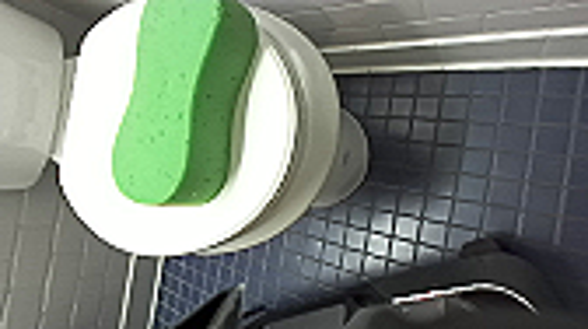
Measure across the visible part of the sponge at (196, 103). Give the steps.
Actual span ≈ 10.6 cm
Endpoints: (133, 90), (232, 111)
Apparent span = sqrt((232 - 133)^2 + (111 - 90)^2) = 101 px
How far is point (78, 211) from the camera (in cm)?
47.7
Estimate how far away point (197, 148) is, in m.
0.289
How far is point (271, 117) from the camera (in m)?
0.308
